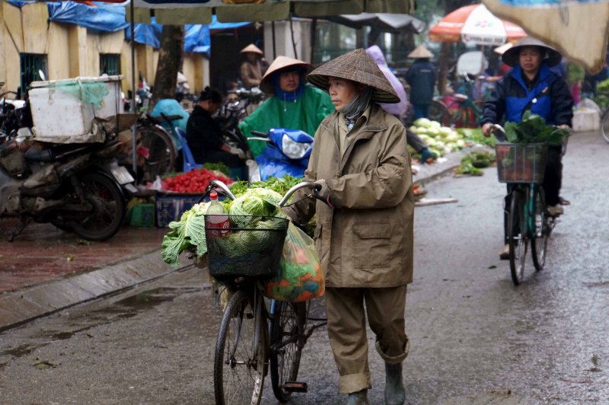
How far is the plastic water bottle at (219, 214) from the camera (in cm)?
443.4
